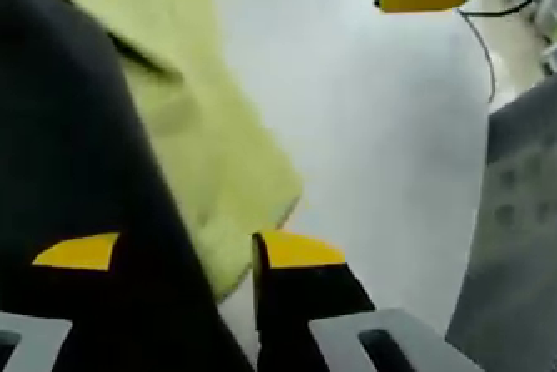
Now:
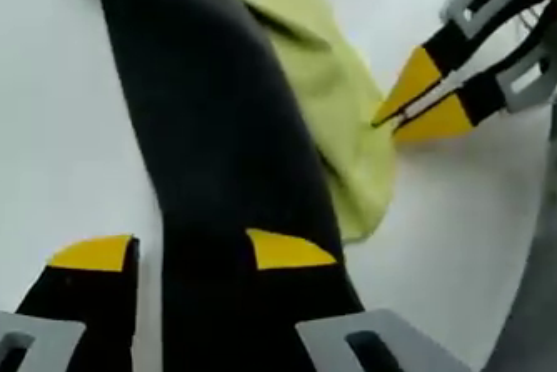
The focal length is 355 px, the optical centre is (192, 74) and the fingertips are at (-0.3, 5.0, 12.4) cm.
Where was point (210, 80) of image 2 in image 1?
[57, 112]
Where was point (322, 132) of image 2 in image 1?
[169, 171]
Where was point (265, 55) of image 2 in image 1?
[113, 86]
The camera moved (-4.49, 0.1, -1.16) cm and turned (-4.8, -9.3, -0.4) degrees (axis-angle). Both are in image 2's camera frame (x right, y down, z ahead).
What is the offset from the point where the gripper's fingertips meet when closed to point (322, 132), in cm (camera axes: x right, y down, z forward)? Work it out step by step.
Same point in image 1: (169, 171)
Lens distortion: too large to triangulate
Depth ≈ 15.2 cm
Right of the camera ≈ 5.9 cm
Down from the camera ≈ 2.6 cm
From the fingertips = (right, down, depth) - fingertips = (5.9, 2.6, 15.2) - (-0.3, 5.0, 12.4) = (6.2, -2.4, 2.8) cm
Between the fingers? no
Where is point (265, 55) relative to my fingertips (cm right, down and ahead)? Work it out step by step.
Same point in image 1: (113, 86)
Lens distortion: small
With the camera's turn undone = (113, 86) rotated by (4.8, 9.3, 0.4) degrees = (172, 56)
Shift in x = 172 - 265 = -93 px
Pixels from centre = 172 - 192 = -20 px
Depth = (focal length × move right - pixels from centre × move ahead) / shift = (355 × (-4.49) - (-20) × (-1.16)) / (-93) = (-1593.95 - 23.2) / (-93) = -1617.15 / (-93) = 17.4 cm
Right of the camera = (x - centre x) × depth / focal length = (265 - 192) × 17.4 / 355 = 3.6 cm
Down from the camera = (y - centre y) × depth / focal length = (55 - 74) × 17.4 / 355 = -0.9 cm
From the fingertips = (right, down, depth) - fingertips = (3.6, -0.9, 17.4) - (-0.3, 5.0, 12.4) = (3.9, -5.9, 5.0) cm
Between the fingers? no
